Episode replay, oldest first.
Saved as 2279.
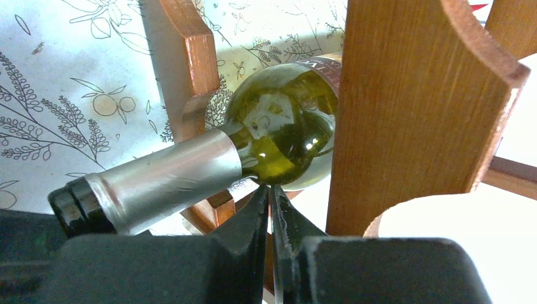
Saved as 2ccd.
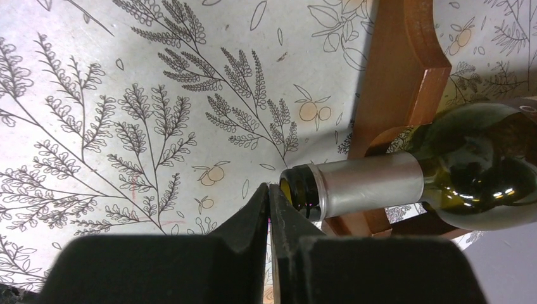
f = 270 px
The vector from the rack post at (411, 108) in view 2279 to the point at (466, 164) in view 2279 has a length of 1.7 cm.
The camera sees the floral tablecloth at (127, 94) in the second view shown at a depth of 11.1 cm.
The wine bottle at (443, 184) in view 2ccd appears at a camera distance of 14.1 cm.
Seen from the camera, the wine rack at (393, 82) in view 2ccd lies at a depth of 12.5 cm.
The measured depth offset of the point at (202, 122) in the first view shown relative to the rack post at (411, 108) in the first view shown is 9.5 cm.
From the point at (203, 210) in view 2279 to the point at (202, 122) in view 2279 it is 5.7 cm.
